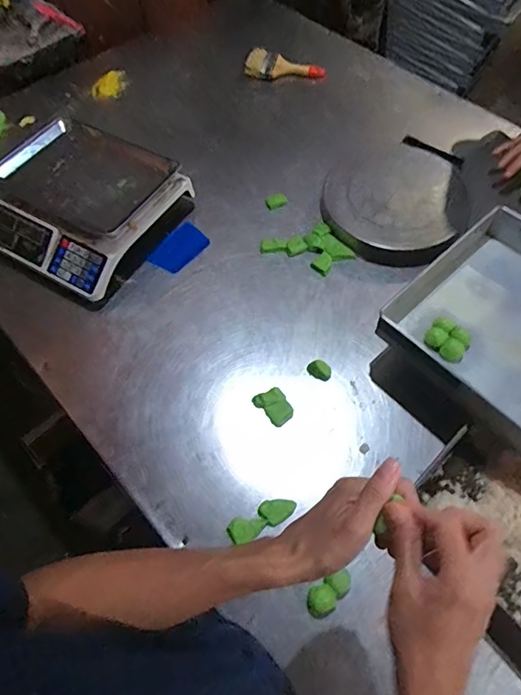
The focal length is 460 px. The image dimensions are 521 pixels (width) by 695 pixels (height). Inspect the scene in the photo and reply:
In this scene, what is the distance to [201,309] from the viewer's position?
2.928 feet

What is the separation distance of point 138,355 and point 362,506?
0.590 meters

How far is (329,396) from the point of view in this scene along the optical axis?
800mm

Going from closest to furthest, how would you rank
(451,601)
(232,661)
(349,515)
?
(451,601) < (349,515) < (232,661)

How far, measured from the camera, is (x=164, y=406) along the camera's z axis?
0.817 meters

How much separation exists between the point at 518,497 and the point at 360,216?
0.599 m

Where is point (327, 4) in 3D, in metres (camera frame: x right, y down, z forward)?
(0.217, -1.107, 1.462)

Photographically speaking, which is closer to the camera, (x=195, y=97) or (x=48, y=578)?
(x=48, y=578)

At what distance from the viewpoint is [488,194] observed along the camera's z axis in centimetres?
95.4

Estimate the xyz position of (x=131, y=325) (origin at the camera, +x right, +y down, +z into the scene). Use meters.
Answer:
(-0.251, -0.043, 0.899)

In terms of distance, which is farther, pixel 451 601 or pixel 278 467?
pixel 278 467

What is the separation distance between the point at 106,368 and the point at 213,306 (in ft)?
0.764

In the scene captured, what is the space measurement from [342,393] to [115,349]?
43.3 centimetres

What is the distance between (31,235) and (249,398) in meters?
0.547

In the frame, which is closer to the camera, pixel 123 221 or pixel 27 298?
pixel 123 221

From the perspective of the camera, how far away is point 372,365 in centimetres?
80.2

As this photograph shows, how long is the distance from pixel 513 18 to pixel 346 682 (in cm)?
250.3

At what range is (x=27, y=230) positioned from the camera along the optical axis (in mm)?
919

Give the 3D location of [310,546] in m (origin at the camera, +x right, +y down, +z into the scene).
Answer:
(0.042, 0.169, 0.393)

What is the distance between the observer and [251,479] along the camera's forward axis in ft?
2.459

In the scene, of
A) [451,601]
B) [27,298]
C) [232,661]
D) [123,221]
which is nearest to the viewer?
[451,601]

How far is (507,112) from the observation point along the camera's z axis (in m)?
2.089

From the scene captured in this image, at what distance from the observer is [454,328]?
0.737 m
